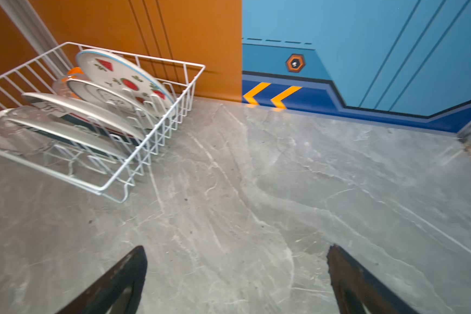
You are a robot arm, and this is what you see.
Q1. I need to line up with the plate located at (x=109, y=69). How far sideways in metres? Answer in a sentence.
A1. Seen from the wrist camera, the plate located at (x=109, y=69) is offset from the fingertips by 0.259 meters left.

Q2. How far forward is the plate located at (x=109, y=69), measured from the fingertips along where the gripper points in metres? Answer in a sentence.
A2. Depth-wise, along the approach, the plate located at (x=109, y=69) lies in front of the fingers by 0.351 meters.

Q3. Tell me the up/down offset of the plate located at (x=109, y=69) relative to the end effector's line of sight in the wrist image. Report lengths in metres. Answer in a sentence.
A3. Seen from the wrist camera, the plate located at (x=109, y=69) sits off the gripper axis vertically, at 0.056 meters up.

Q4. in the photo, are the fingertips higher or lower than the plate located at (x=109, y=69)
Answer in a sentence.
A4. In the photo, the fingertips appear lower than the plate located at (x=109, y=69).

